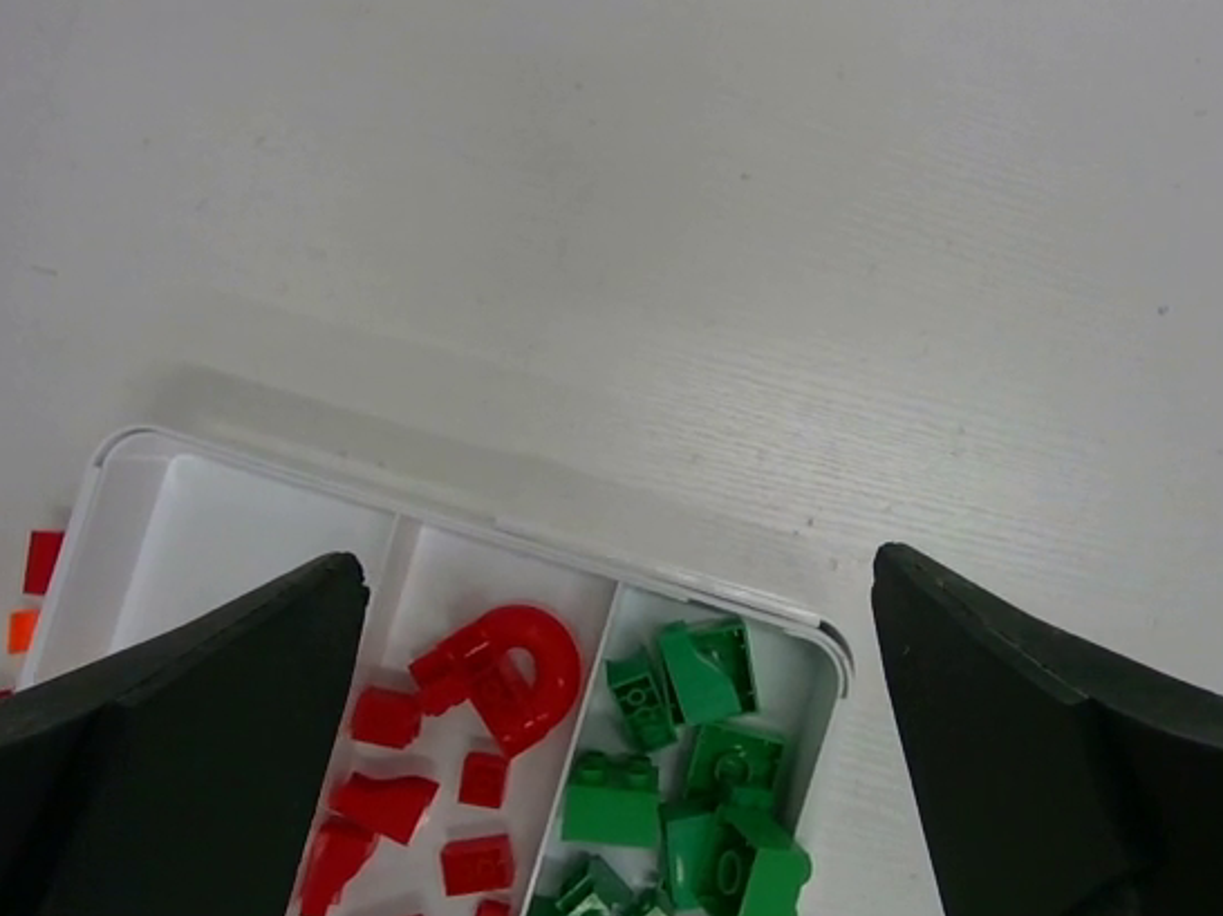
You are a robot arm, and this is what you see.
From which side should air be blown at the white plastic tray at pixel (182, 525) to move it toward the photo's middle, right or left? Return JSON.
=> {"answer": "left"}
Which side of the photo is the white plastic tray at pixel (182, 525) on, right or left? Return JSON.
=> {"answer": "left"}
